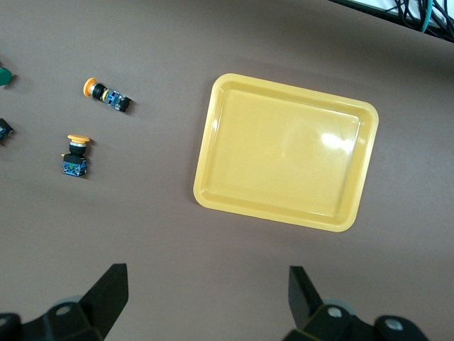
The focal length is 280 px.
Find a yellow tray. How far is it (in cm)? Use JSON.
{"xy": [283, 153], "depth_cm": 56.3}
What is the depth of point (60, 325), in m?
0.098
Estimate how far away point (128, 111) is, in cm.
55.1
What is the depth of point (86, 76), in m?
0.543
